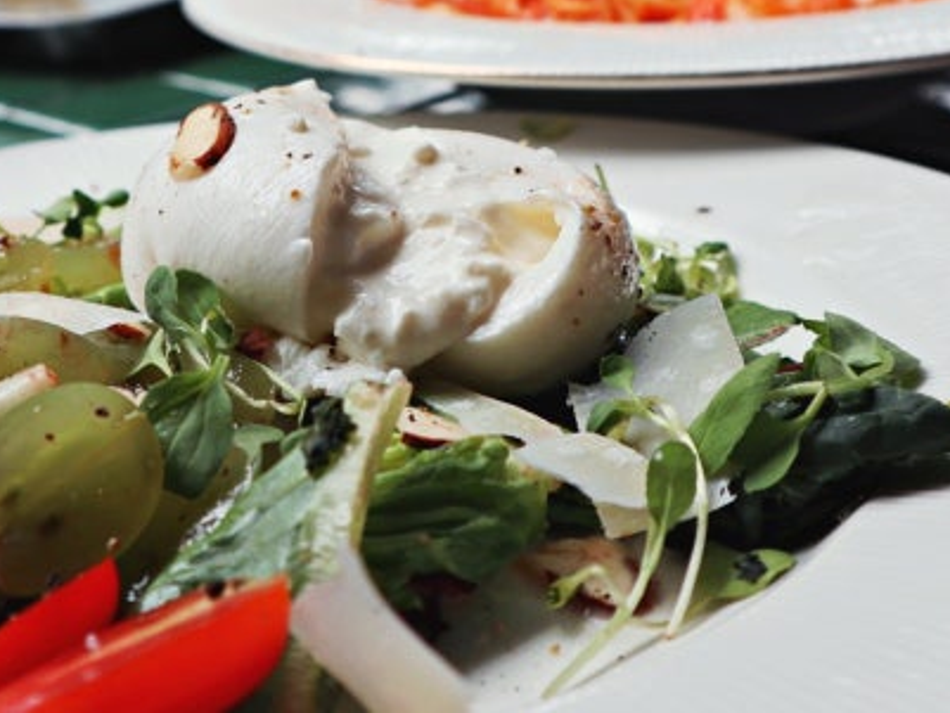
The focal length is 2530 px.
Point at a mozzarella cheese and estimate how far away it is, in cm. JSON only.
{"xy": [394, 240], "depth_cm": 44.8}
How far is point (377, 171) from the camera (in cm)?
46.2
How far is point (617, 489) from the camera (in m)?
0.406
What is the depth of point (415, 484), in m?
0.402
